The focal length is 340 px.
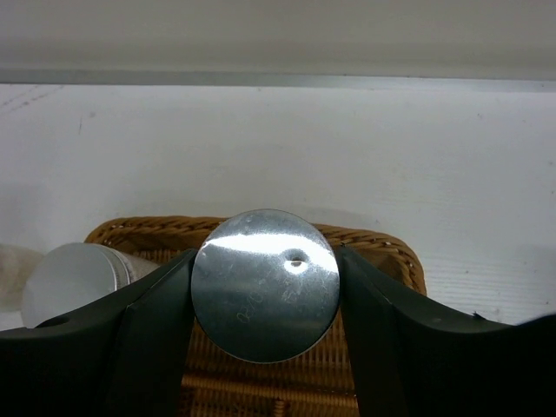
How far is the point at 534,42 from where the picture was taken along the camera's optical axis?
13.55 inches

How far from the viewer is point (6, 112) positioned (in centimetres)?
44.3

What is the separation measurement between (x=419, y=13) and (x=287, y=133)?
174mm

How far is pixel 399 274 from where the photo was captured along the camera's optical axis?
0.892ft

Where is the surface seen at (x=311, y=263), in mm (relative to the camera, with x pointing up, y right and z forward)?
(-19, 12, 125)

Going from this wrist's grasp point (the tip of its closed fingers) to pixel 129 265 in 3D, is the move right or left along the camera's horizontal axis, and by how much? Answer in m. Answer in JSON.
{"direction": "left", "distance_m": 0.084}

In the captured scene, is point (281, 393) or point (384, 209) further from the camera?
point (384, 209)

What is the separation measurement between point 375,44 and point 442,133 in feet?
0.402

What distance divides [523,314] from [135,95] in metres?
0.482

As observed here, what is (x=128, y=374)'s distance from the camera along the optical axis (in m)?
0.078

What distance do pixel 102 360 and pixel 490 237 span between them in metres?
0.350

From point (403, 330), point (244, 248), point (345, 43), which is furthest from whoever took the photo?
point (345, 43)

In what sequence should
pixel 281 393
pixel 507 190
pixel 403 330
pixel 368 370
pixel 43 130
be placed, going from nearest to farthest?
pixel 403 330, pixel 368 370, pixel 281 393, pixel 507 190, pixel 43 130

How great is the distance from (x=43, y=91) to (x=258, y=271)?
18.96 inches

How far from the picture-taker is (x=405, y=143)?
1.205 ft

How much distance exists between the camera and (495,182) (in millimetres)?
342

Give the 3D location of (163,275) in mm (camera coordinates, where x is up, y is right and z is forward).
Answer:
(-21, -37, 109)

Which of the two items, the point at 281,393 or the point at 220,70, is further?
the point at 220,70

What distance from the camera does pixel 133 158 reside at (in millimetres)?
397

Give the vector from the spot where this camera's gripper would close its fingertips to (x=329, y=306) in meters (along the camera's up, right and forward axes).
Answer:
(-0.014, 0.022, -0.030)

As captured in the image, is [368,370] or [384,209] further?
[384,209]

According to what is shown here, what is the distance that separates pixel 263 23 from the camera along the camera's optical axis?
0.363m

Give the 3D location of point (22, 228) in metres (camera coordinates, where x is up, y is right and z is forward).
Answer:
(-0.019, -0.292, 0.383)

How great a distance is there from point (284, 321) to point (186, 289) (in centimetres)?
3.7

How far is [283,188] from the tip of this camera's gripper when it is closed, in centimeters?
22.0

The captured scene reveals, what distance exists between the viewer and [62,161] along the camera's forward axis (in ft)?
1.336

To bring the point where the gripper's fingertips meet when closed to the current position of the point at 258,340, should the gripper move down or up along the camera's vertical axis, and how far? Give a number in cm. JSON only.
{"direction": "down", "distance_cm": 2.5}
